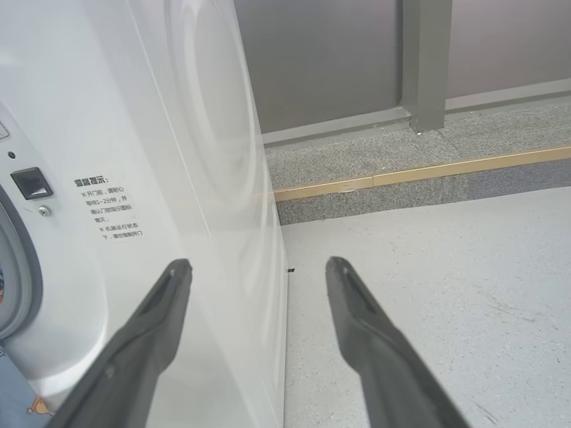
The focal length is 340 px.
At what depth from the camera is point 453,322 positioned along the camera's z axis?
625 millimetres

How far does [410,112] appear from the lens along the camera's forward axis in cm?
108.4

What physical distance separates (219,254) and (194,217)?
56 millimetres

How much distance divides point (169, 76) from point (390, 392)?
239mm

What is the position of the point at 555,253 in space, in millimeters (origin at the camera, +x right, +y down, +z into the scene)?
(553, 81, 719)

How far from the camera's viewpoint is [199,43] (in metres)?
0.312

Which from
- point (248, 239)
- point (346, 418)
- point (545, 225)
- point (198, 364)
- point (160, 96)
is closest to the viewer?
point (160, 96)

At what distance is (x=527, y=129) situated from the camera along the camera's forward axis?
3.150 ft

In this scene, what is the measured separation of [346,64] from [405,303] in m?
0.742

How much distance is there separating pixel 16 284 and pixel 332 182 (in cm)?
75.6

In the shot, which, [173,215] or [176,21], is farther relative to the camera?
[176,21]

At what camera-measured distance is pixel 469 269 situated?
0.723 m

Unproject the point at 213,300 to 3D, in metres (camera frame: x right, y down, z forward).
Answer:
(-0.061, 0.072, 0.276)

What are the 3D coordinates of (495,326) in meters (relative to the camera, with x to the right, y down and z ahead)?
(0.364, 0.196, 0.604)

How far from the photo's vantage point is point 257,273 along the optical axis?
451 millimetres

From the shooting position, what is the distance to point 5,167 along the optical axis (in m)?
0.219

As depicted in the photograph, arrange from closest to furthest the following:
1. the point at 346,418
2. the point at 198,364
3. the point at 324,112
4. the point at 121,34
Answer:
the point at 121,34
the point at 198,364
the point at 346,418
the point at 324,112

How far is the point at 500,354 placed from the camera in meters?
0.560

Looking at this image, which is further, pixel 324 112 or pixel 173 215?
pixel 324 112

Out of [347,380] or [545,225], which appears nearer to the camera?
[347,380]

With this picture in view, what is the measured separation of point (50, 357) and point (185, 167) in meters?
0.274

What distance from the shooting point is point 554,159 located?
86.6cm

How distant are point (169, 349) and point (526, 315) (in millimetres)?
708
